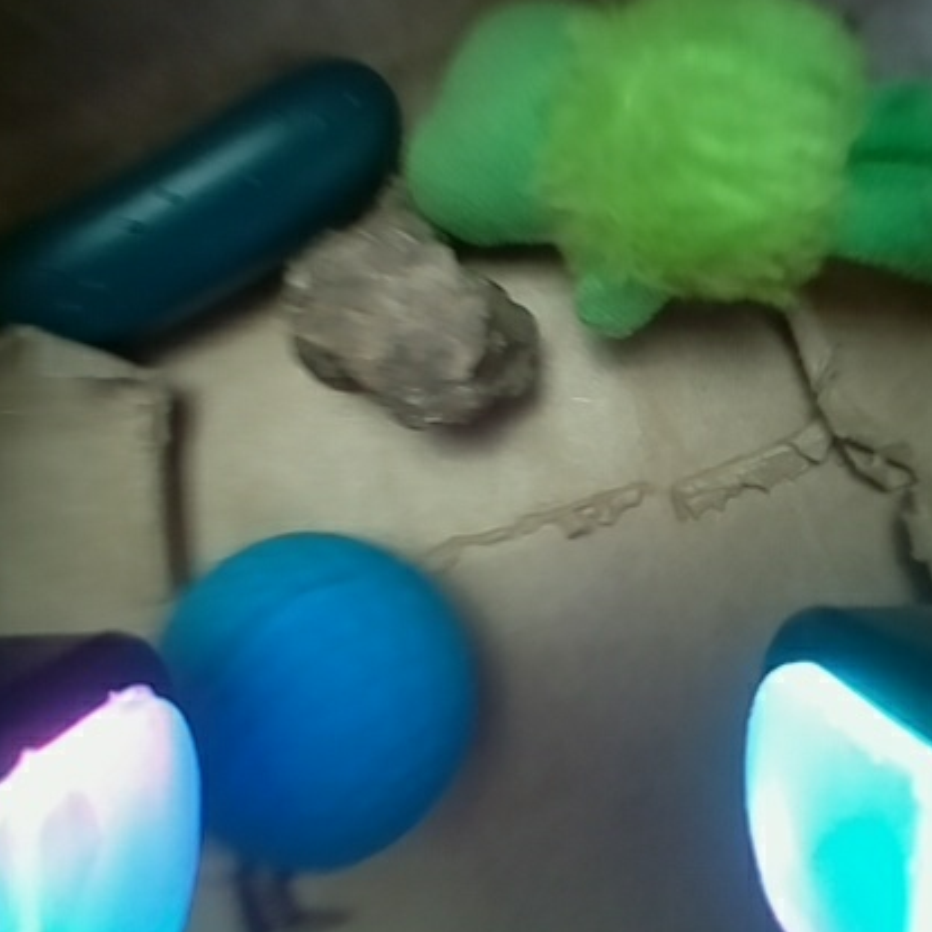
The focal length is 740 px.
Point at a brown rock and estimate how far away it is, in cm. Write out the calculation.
Location: (418, 315)
Edges: (319, 238), (488, 413)
Apparent size = sqrt((488 - 319)^2 + (413 - 238)^2) = 243 px
Actual size: about 3.3 cm
Distance from the camera = focal length * actual size / apparent size = 740 * 3.3 / 243 = 10.0 cm
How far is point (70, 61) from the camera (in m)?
0.110
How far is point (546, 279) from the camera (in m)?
0.121
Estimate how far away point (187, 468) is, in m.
0.122
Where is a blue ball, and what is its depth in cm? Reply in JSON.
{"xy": [322, 699], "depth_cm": 8.1}
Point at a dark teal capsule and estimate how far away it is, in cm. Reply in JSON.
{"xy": [200, 200], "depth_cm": 10.6}
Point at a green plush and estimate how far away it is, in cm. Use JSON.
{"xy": [713, 135], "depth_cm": 7.8}
